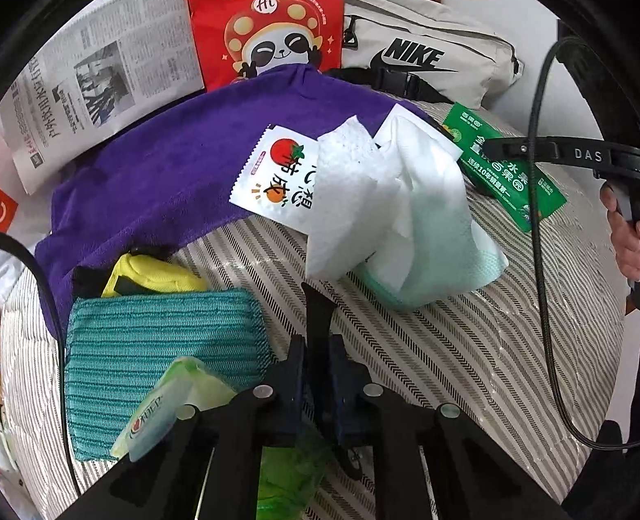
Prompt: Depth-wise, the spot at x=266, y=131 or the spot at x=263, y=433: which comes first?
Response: the spot at x=263, y=433

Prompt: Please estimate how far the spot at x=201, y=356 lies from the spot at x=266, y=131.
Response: 14.3 cm

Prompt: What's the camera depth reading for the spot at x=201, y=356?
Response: 9.5 cm

